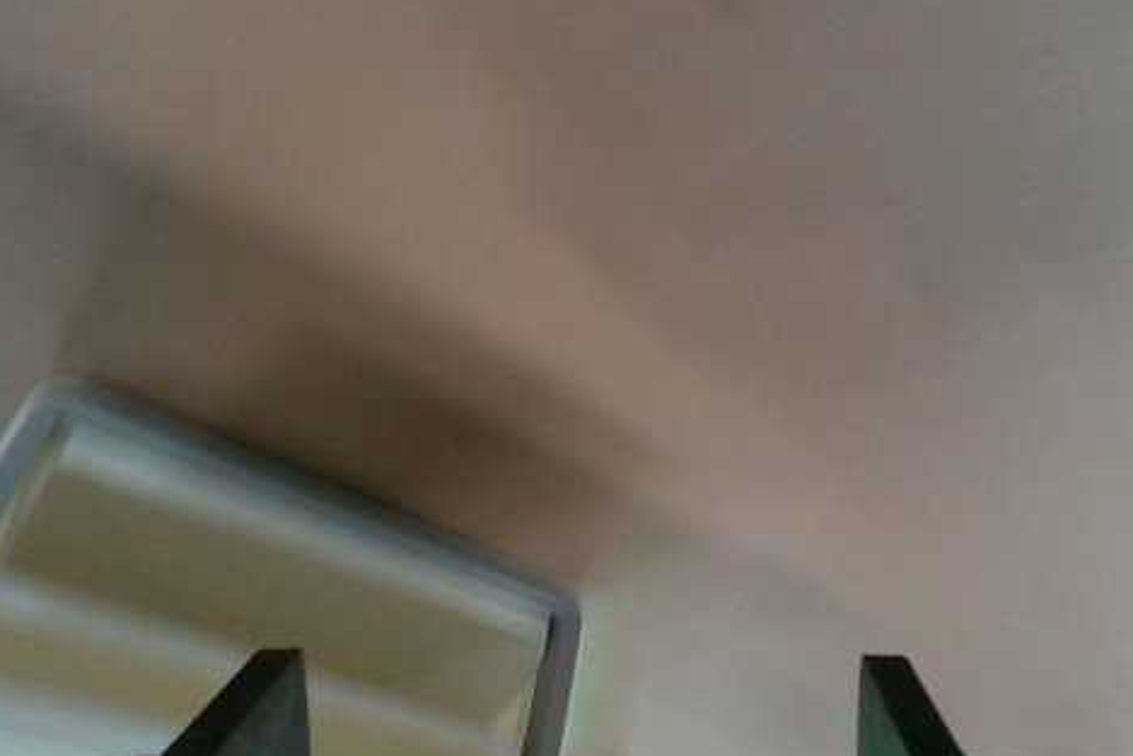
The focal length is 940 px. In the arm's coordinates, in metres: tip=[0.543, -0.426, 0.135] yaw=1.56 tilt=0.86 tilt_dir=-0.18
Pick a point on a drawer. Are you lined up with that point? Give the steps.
Drawer: pixel (223, 561)
Where the gripper would land if lowered straight down: (692, 165)
Offset right in the picture ≈ -0.207 m
Offset up in the picture ≈ -0.233 m
Picture right, in the arm's axes = (cos(yaw), sin(yaw)) = (cos(1.56), sin(1.56)) = (0.011, 1.000)
Picture up, in the arm's axes = (-sin(yaw), cos(yaw)) = (-1.000, 0.011)
Move = offset right × picture right + offset up × picture up = -0.207 × (0.011, 1.000) + (-0.233) × (-1.000, 0.011) = (0.231, -0.210) m
Goal = tip + move = (0.543, -0.426) + (0.231, -0.210) = (0.774, -0.636) m
Length of the move = √(0.231² + (-0.210)²) = 0.312 m
Lined up (within 0.02 m)? 0.312 ≥ 0.02, so no
